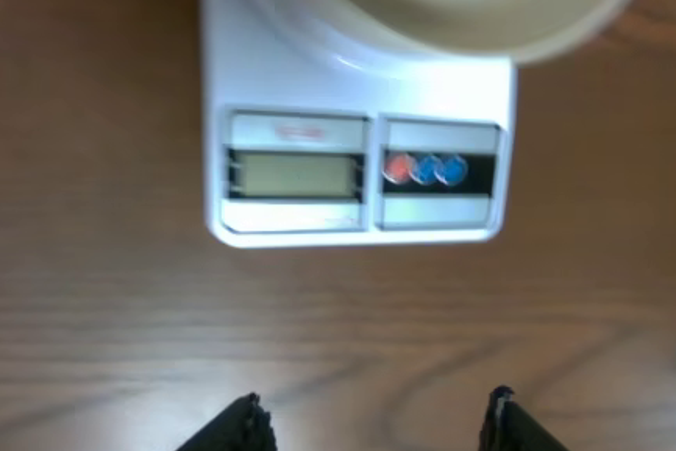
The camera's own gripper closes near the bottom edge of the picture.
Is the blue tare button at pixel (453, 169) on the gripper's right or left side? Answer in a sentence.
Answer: To grasp the blue tare button at pixel (453, 169), the jaws have to slide right.
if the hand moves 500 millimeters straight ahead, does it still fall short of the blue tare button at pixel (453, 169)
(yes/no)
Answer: No.
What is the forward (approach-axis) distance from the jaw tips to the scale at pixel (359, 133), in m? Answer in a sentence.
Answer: To be level with the scale at pixel (359, 133), the gripper must still advance 0.169 meters.
